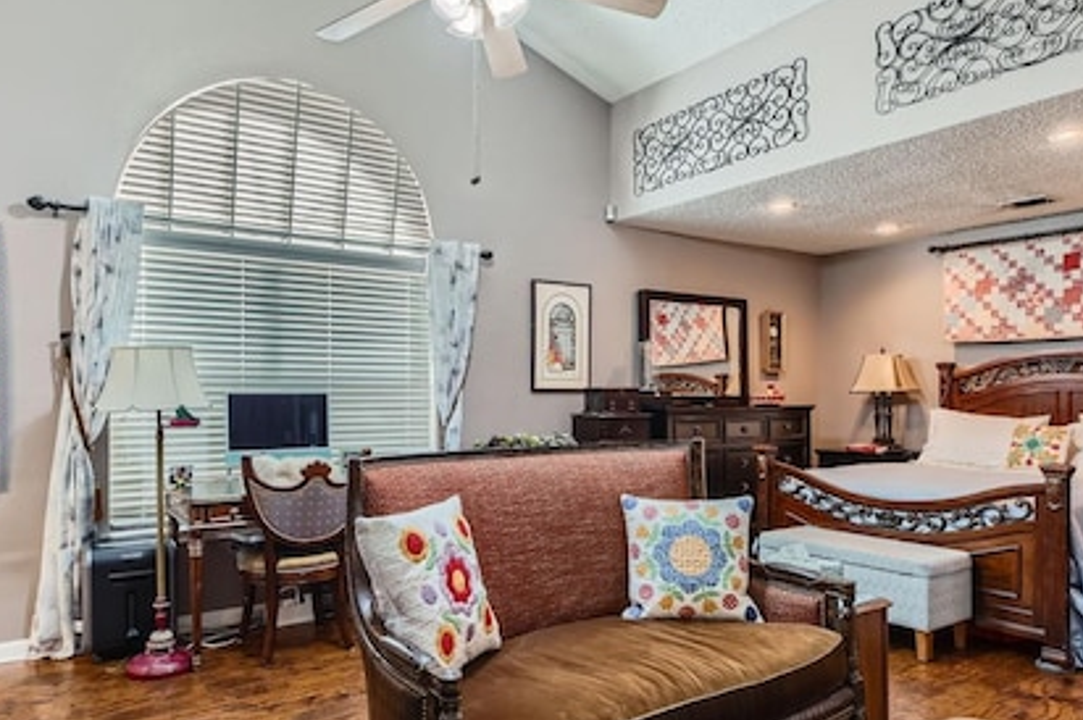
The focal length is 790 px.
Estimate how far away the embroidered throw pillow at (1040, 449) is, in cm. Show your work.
Edges: (1008, 448), (1073, 448)
Actual size ~ 39.9 cm
Apparent size = 1073 - 1008 = 65 px
Depth = focal length * actual size / apparent size = 790 * 39.9 / 65 = 484.9 cm
